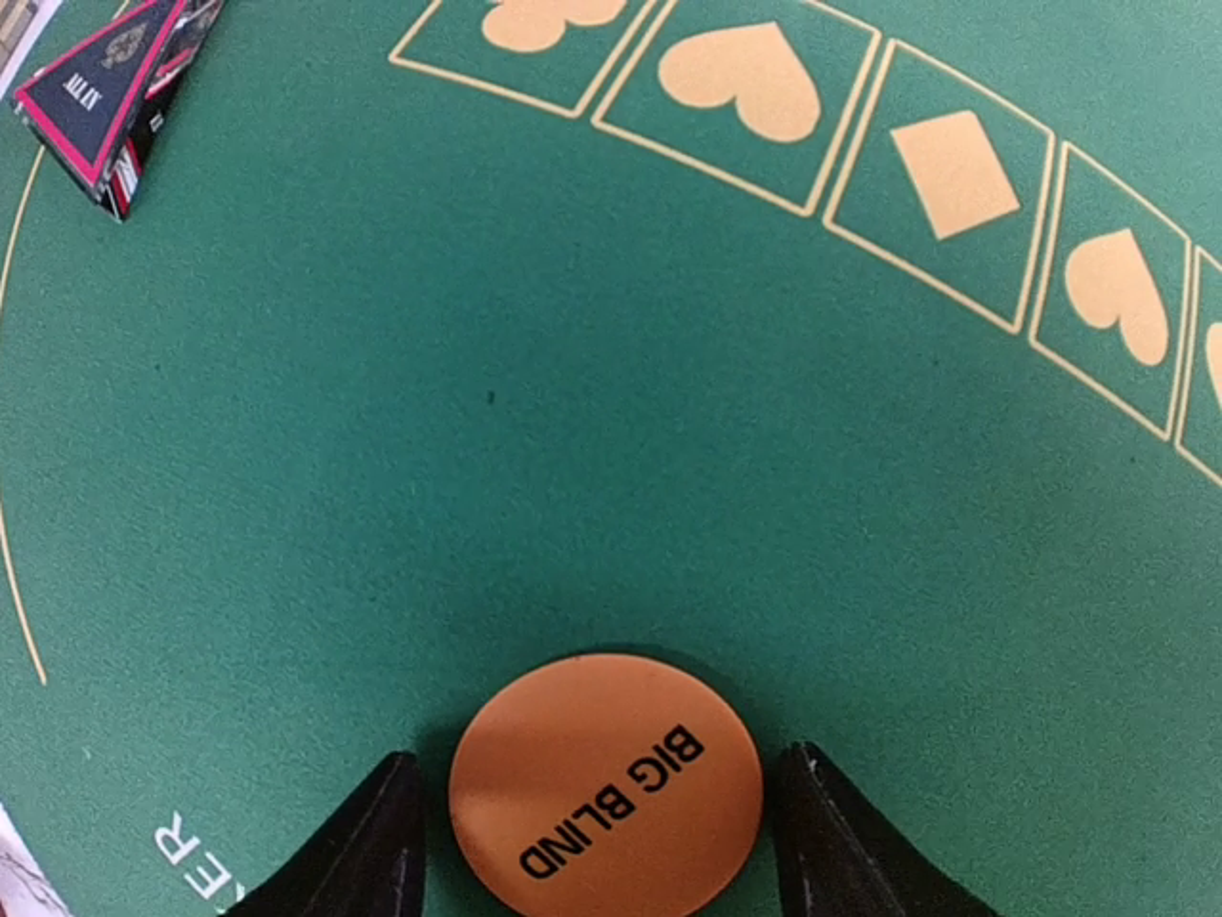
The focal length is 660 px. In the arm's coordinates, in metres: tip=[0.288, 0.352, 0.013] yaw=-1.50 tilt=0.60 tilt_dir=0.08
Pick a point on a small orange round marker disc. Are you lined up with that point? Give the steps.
Small orange round marker disc: at (608, 778)
Where the gripper would land, going straight down: (602, 786)
Offset right in the image ≈ 0.001 m
Offset up in the image ≈ 0.003 m
Image right, in the arm's axes = (cos(yaw), sin(yaw)) = (cos(-1.50), sin(-1.50)) = (0.071, -0.997)
Image up, in the arm's axes = (-sin(yaw), cos(yaw)) = (0.997, 0.071)
Move = offset right × image right + offset up × image up = 0.001 × (0.071, -0.997) + 0.003 × (0.997, 0.071) = (0.003, -0.001) m
Target = tip + move = (0.288, 0.352) + (0.003, -0.001) = (0.291, 0.351) m
Distance to move = √(0.003² + (-0.001)²) = 0.003 m
Lined up (within 0.02 m)? 0.003 < 0.02, so yes
